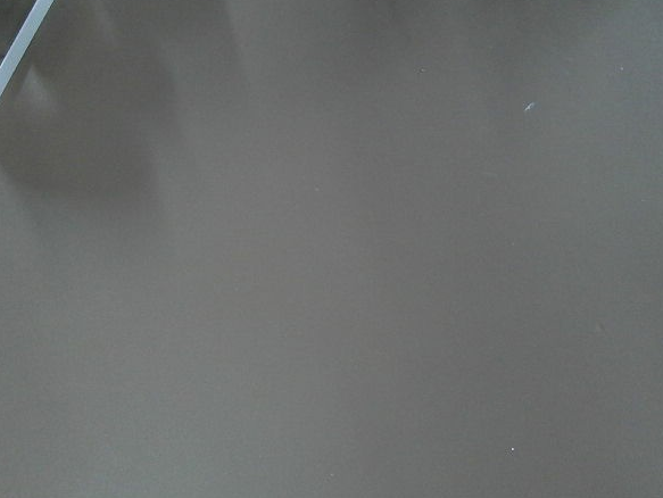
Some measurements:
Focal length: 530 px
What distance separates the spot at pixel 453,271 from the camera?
It's about 39 cm away.
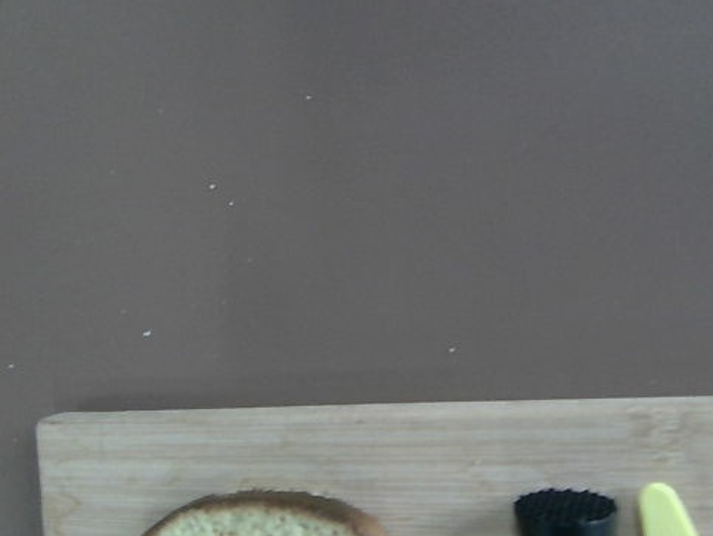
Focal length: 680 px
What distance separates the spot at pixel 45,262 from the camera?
It's about 32 cm away.
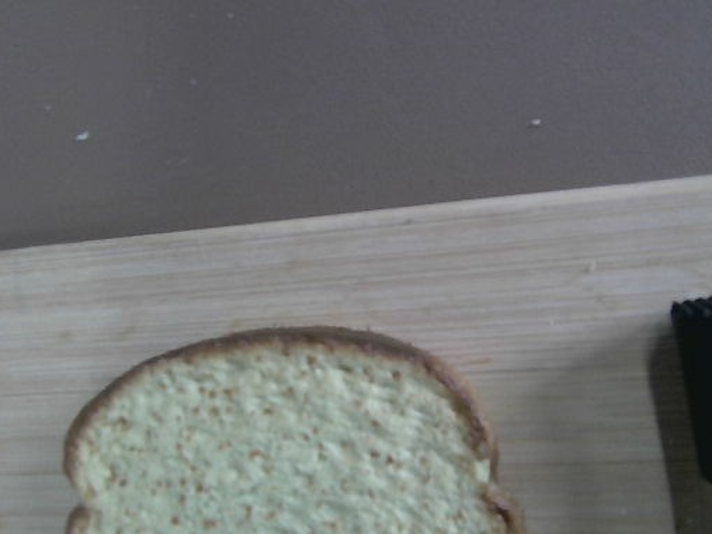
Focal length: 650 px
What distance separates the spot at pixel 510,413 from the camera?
It's about 16 cm away.
